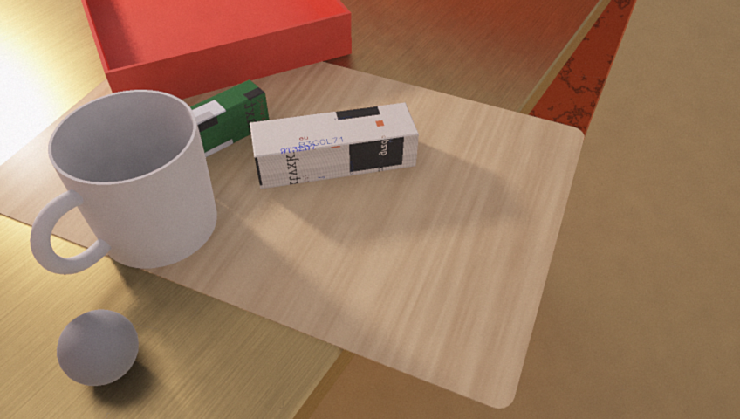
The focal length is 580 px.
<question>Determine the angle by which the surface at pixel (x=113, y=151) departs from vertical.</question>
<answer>2 deg</answer>
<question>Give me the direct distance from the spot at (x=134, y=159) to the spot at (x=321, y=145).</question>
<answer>12.8 centimetres</answer>
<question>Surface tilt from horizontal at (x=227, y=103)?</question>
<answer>1 deg</answer>
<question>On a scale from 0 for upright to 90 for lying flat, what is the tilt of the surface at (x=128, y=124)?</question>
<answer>1 deg</answer>
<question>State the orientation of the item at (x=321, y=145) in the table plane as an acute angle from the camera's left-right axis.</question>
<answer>12 deg</answer>
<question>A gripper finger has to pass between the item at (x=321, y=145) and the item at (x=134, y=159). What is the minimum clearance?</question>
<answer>3.2 centimetres</answer>
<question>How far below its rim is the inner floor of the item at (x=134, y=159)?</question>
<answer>7.2 centimetres</answer>
